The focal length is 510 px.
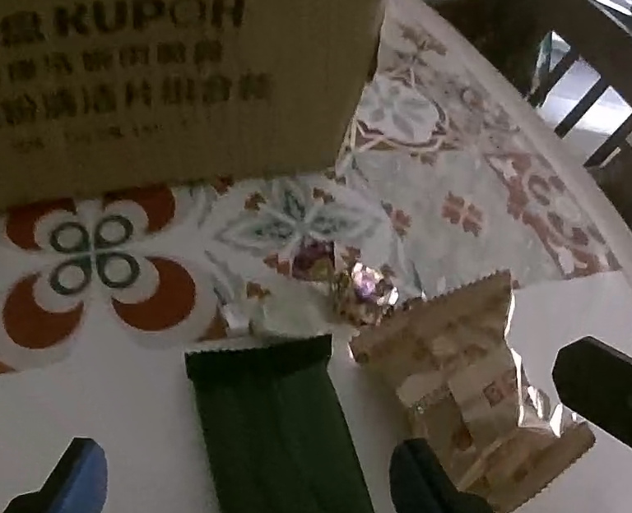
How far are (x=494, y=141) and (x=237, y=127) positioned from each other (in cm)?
19.2

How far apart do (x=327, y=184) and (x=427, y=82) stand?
156 mm

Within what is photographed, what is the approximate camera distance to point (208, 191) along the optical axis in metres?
0.229

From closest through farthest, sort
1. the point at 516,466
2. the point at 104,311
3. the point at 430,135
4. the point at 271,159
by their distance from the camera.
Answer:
1. the point at 516,466
2. the point at 104,311
3. the point at 271,159
4. the point at 430,135

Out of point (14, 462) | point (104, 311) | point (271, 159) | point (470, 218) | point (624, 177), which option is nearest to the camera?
point (14, 462)

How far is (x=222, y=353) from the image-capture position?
0.549 feet

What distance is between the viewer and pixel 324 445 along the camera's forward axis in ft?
0.510

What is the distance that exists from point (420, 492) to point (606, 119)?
55.9cm

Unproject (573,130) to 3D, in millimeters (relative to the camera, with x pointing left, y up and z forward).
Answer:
(-307, 155, 533)

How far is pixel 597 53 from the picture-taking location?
473 millimetres

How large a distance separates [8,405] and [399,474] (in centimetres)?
13.1

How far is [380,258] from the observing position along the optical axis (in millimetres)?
227

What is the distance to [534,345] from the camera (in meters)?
0.218

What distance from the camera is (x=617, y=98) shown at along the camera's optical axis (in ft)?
1.585

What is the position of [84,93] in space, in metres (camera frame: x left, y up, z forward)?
(0.082, 0.062, 0.164)

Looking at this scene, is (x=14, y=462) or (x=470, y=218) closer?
(x=14, y=462)

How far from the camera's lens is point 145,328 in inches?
6.98

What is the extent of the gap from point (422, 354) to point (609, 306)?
151mm

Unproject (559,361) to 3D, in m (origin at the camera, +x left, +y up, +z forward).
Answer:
(-0.060, -0.024, 0.113)

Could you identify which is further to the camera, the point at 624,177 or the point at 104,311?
the point at 624,177

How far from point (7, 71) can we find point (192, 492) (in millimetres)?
156

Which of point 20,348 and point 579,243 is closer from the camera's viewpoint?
point 20,348

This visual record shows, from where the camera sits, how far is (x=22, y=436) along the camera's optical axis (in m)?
0.139
